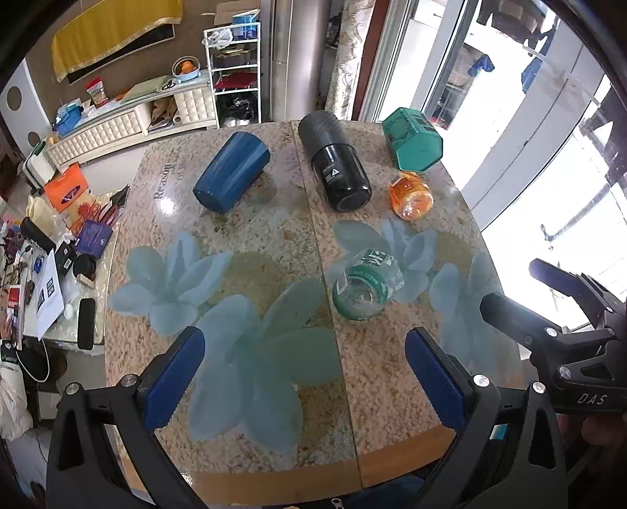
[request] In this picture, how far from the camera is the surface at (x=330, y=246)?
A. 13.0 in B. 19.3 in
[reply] A.
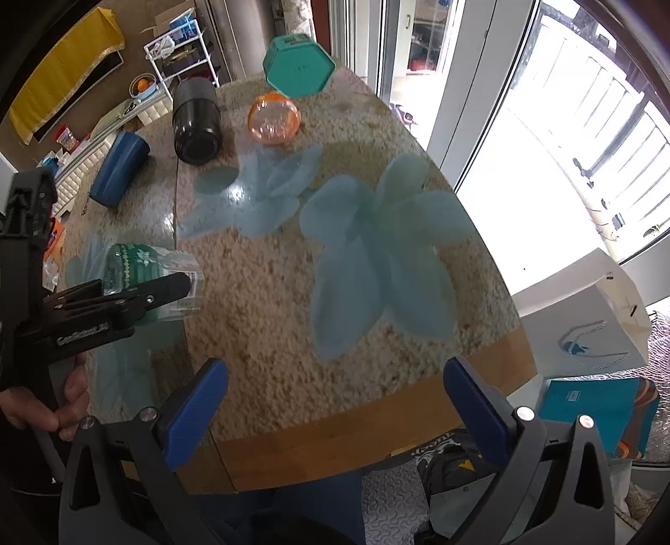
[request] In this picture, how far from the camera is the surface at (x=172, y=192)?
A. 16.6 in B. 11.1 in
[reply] B.
